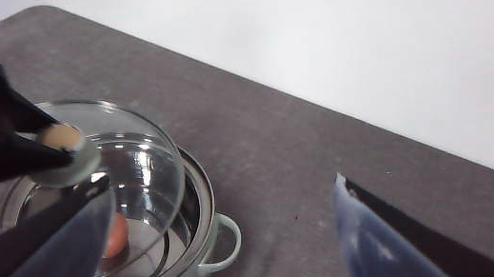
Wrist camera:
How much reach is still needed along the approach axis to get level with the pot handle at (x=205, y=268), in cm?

Roughly 25.1 cm.

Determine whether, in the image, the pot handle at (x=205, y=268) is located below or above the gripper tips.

Below.

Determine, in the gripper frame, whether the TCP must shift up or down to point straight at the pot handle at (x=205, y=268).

Down.

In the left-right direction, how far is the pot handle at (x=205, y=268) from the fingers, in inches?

0.8 in left.

